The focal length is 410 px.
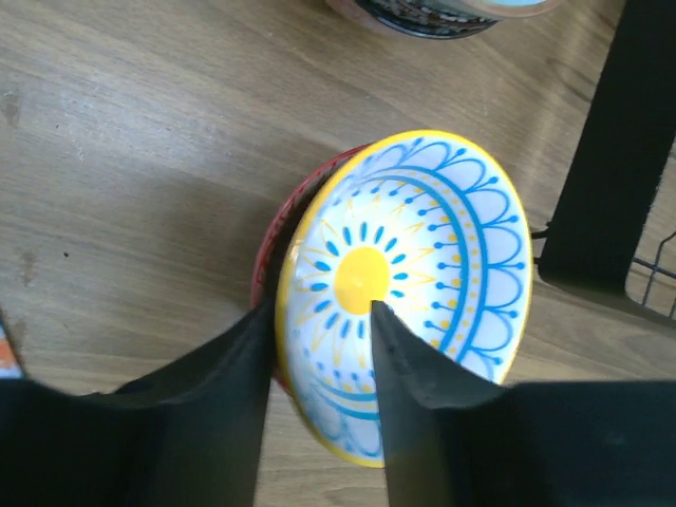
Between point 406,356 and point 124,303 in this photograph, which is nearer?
point 406,356

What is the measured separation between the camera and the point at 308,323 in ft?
0.536

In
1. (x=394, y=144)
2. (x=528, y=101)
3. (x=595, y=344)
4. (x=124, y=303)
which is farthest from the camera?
(x=595, y=344)

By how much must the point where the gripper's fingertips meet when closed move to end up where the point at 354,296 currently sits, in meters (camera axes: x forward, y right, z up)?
(0.028, 0.012, 0.003)

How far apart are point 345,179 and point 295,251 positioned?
0.030m

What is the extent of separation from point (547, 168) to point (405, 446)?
23.8cm

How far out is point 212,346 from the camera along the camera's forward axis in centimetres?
10.0

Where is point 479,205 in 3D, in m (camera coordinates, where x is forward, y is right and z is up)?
(0.167, 0.056, 0.021)

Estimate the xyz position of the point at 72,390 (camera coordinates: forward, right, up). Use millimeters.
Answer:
(179, -117, -58)

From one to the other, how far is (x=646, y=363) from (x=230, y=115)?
364 mm

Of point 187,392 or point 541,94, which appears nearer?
point 187,392

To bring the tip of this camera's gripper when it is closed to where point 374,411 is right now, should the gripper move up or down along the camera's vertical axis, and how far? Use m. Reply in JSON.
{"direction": "down", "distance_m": 0.042}

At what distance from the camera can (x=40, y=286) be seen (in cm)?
16.8

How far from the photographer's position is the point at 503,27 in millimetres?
231

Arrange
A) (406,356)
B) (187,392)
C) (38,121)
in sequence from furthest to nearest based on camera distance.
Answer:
(38,121), (406,356), (187,392)

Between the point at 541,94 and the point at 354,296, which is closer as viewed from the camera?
the point at 354,296

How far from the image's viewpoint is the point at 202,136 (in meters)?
0.182

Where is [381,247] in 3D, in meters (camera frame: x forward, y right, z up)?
(0.177, 0.018, 0.005)

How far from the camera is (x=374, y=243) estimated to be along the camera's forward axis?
6.89 inches

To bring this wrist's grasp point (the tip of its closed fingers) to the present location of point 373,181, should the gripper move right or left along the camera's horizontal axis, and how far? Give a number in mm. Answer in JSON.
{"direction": "right", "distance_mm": 19}

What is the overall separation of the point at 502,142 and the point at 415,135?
0.429 feet

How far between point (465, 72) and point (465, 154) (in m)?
0.103

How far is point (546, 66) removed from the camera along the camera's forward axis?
0.246 m

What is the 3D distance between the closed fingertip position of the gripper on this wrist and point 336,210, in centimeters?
3.9

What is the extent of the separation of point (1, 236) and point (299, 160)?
0.126 m

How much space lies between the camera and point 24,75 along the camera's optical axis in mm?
155

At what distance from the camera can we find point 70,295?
173 millimetres
